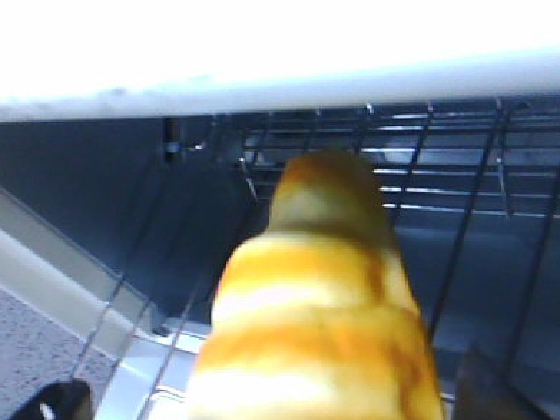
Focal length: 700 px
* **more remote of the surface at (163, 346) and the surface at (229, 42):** surface at (163, 346)
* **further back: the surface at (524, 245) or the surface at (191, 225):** surface at (191, 225)
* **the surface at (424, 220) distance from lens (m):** 0.292
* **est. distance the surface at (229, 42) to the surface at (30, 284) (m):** 0.201
